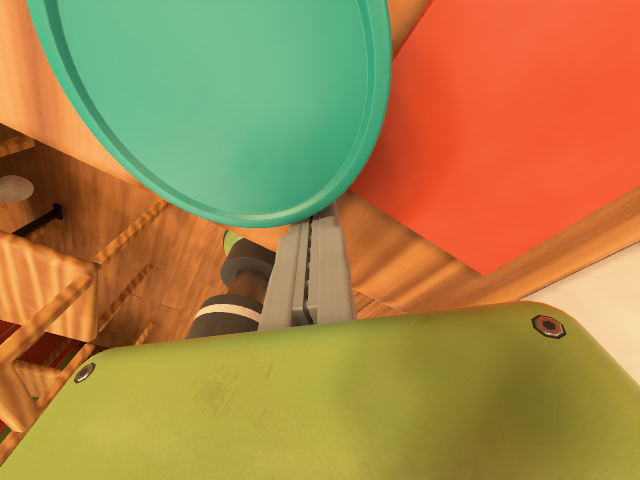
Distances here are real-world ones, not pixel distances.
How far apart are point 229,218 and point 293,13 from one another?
7.3 centimetres

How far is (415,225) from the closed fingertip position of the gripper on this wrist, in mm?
66

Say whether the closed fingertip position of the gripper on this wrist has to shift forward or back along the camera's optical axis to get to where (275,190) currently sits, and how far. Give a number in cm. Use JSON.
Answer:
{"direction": "back", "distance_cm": 4.9}

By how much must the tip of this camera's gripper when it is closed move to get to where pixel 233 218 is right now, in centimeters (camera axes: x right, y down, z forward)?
(-3.7, 1.7, -4.2)

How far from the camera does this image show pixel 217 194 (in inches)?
3.81

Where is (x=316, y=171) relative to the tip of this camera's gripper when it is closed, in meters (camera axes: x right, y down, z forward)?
(0.000, 0.001, -0.055)

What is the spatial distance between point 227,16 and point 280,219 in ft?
0.213

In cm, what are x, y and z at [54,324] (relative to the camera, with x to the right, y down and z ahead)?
(-104.3, 33.2, 90.3)

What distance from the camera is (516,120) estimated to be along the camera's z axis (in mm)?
109

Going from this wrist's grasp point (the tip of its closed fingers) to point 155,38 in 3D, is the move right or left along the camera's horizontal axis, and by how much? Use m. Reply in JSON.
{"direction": "left", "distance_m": 0.046}

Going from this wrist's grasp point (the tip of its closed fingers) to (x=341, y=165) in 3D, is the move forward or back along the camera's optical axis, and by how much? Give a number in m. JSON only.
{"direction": "back", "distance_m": 0.057}

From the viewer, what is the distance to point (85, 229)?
1.218 m

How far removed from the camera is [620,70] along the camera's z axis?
0.095 meters

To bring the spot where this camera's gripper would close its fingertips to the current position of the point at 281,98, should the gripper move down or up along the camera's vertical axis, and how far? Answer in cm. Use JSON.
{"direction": "up", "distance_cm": 1.8}

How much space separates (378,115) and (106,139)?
96mm

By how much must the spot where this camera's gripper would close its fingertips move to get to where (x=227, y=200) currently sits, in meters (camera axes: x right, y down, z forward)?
(-0.038, 0.010, -0.045)

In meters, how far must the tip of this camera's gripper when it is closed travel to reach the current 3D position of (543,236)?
0.149

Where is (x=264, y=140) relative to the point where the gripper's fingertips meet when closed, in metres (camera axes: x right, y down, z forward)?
(-0.018, -0.009, -0.062)

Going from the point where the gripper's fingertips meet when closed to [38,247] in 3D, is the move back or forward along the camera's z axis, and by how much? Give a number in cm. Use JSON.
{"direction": "forward", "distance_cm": 52.9}

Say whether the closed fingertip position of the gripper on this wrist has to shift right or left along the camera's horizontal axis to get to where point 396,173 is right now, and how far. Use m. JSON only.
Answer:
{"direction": "right", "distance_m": 0.044}
